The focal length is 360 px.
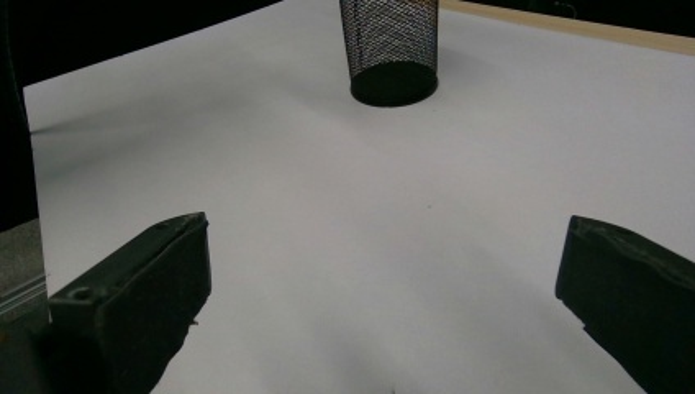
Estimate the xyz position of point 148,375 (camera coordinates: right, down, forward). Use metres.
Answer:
(-0.037, 0.033, 0.066)

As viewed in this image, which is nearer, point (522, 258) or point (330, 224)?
point (522, 258)

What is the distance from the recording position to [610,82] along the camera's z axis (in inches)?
11.28

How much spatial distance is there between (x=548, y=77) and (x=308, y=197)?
234mm

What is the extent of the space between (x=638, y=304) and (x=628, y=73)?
12.50 inches

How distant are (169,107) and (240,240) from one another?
0.227 meters

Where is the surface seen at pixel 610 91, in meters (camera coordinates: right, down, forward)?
(0.209, -0.085, 0.279)

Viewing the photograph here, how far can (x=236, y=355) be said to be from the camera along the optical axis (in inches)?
6.81

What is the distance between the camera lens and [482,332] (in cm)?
16.3

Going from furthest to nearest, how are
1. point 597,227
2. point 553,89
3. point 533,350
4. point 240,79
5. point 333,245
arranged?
point 240,79, point 553,89, point 333,245, point 533,350, point 597,227

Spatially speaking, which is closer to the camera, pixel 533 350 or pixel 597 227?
pixel 597 227

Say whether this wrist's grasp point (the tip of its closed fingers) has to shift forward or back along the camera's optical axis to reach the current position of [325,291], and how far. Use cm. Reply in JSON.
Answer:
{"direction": "forward", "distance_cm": 7.9}

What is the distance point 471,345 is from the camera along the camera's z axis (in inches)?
6.27

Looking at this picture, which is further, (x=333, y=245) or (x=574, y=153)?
(x=574, y=153)

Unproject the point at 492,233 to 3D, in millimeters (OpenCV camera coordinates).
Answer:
(83, 20, 200)

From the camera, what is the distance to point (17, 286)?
1.112 meters

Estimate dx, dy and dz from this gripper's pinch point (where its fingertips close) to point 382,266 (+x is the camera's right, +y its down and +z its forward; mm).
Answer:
(11, 30, 84)

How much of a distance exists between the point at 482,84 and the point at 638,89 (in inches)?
4.52

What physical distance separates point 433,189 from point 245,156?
15.5cm

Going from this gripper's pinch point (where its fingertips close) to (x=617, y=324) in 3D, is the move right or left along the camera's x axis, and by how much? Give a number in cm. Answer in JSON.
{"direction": "right", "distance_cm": 4.3}

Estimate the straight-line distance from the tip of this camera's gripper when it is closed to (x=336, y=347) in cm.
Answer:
8.5

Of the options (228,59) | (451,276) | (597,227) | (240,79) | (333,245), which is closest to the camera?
(597,227)

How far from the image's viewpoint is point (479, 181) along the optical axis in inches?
9.11

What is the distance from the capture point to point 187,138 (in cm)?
32.5

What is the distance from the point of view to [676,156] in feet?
0.720

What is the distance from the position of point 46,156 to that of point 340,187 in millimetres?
303

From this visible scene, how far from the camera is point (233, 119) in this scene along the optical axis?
0.339 meters
